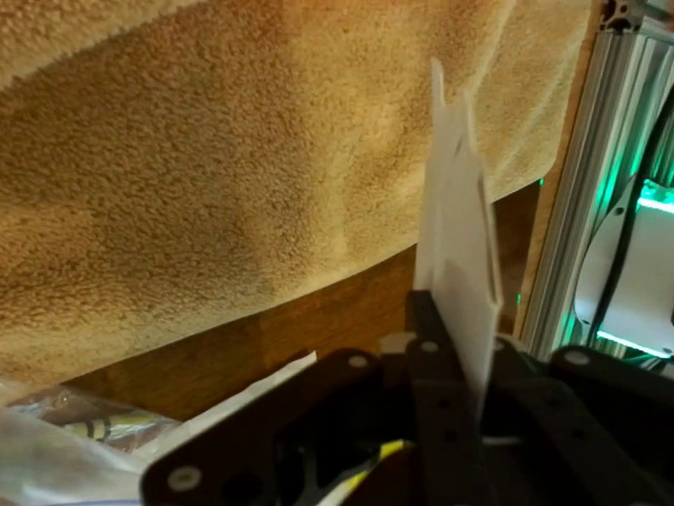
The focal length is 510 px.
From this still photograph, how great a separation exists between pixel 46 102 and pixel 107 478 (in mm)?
152

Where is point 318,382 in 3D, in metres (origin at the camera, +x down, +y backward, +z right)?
(0.028, -0.112, -0.004)

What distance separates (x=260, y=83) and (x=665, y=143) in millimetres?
518

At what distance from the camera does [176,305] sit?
0.703 ft

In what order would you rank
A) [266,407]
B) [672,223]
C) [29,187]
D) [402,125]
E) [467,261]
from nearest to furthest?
1. [266,407]
2. [467,261]
3. [29,187]
4. [402,125]
5. [672,223]

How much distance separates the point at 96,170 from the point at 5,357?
71 millimetres

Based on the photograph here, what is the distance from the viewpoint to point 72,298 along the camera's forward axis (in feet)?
0.607

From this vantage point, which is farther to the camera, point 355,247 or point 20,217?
point 355,247

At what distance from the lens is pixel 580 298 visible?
0.537 meters

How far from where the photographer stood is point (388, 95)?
25.2 centimetres

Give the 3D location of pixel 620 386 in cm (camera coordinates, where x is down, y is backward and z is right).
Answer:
(2.8, -10.9, 6.0)

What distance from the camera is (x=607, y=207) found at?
0.522 meters

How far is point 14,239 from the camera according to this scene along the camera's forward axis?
0.168 meters

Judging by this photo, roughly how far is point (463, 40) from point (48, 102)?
197mm

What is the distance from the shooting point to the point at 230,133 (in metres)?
0.206

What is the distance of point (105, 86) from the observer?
17.1cm

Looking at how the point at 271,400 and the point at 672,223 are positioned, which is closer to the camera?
the point at 271,400
